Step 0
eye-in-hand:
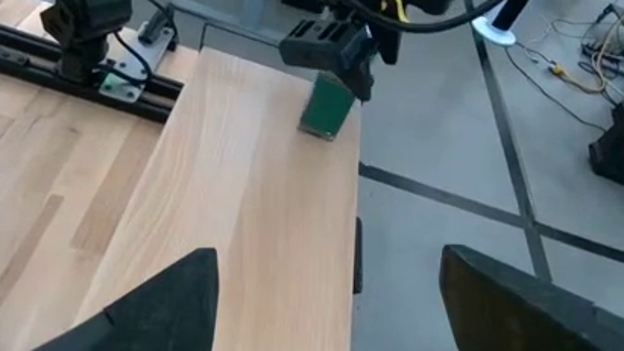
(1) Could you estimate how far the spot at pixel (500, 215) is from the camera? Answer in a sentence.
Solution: I'd say 2.04 m.
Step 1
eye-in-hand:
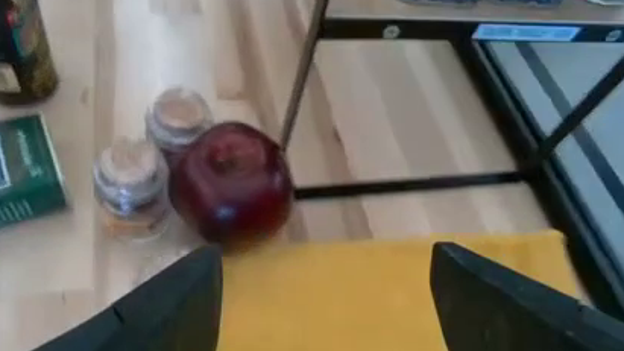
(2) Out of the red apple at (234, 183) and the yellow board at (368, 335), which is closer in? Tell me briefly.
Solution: The red apple.
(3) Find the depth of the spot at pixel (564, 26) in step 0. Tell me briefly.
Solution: 3.64 m or so.
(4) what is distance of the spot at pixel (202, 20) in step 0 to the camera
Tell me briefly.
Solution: 2.32 m or so.
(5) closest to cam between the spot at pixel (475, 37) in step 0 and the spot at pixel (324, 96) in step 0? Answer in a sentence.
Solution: That would be the spot at pixel (324, 96) in step 0.
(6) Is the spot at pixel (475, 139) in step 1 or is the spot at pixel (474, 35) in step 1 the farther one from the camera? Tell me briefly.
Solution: The spot at pixel (475, 139) in step 1, I'd say.
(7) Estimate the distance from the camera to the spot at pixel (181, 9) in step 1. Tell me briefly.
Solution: Approximately 0.42 m.
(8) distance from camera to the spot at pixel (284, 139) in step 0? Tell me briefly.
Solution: Estimated at 0.51 m.
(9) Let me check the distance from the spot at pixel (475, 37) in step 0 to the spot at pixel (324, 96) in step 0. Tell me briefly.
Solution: approx 2.89 m
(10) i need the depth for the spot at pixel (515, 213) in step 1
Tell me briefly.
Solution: Depth: 0.37 m.
